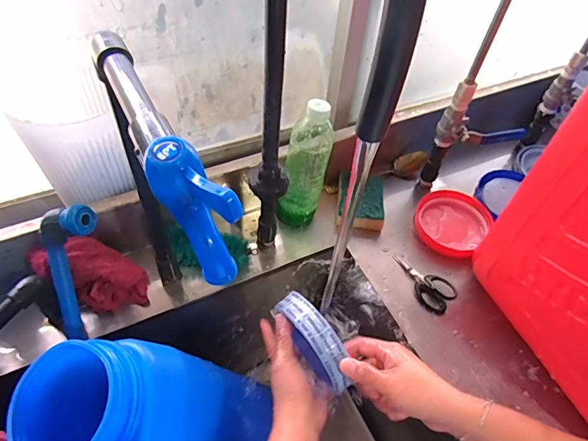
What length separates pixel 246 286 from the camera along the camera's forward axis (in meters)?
0.657

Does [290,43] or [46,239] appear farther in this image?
[290,43]

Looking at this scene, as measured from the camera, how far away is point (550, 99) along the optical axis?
754 mm

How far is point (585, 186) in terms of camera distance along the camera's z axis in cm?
42.3

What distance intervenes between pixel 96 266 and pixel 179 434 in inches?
9.95

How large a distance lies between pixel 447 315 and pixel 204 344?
1.208 ft

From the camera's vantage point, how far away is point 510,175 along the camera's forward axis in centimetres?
76.4

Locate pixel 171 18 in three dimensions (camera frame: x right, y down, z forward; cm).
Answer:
(-15.9, -26.3, 57.4)

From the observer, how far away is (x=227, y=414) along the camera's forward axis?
1.672 ft

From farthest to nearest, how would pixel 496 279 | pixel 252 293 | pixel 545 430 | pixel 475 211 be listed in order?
pixel 475 211 > pixel 252 293 > pixel 496 279 > pixel 545 430

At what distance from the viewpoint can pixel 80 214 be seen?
0.503 metres

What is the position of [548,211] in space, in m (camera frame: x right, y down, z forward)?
(0.278, -0.010, 0.469)

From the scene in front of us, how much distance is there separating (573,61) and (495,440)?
618 mm

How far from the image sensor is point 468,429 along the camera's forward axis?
0.403m

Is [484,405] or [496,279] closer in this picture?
[484,405]

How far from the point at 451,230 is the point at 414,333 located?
0.205 meters

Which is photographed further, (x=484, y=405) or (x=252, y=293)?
(x=252, y=293)

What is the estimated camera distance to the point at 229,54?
2.114ft

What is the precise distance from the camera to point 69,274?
535mm

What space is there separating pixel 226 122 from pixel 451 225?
410mm

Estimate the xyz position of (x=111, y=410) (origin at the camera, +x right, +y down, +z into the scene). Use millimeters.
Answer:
(-162, 169, 388)

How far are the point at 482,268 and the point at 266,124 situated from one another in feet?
1.195

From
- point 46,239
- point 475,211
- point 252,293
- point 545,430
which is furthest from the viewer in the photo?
point 475,211
